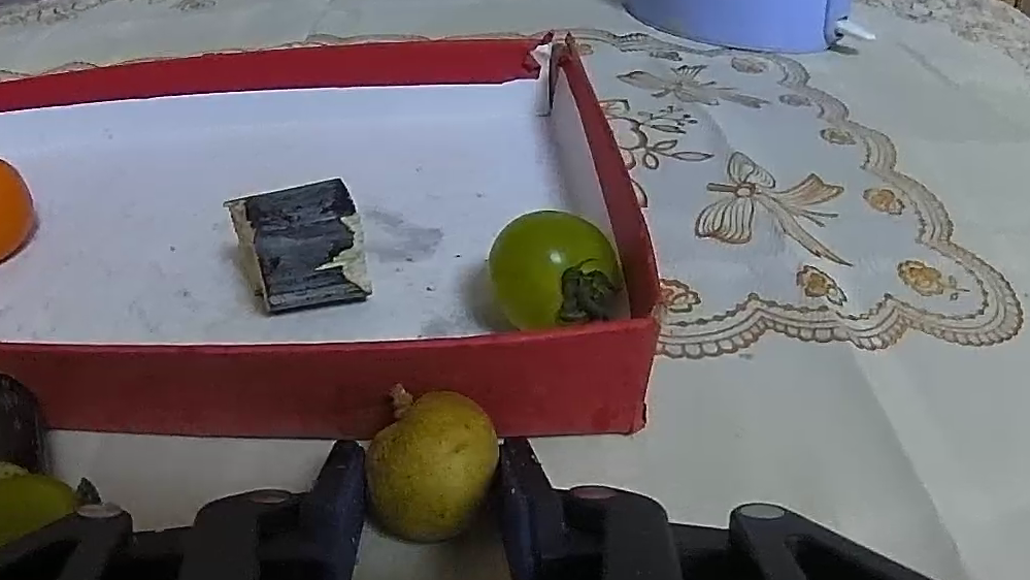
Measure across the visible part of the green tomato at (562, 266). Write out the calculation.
Actual span ≈ 3.5 cm
Endpoints: (487, 278), (619, 258)
Span in pixels = √((619 - 487)² + (278 - 258)²) = 134 px
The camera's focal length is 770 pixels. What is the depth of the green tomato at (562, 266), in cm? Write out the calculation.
Distance = focal length · actual span / span in pixels = 770 · 3.5 / 134 = 20.1 cm
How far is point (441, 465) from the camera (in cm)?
13.7
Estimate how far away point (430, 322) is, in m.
0.217
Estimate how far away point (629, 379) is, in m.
0.168
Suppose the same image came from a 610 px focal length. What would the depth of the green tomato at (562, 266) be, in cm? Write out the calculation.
Distance = focal length · actual span / span in pixels = 610 · 3.5 / 134 = 15.9 cm
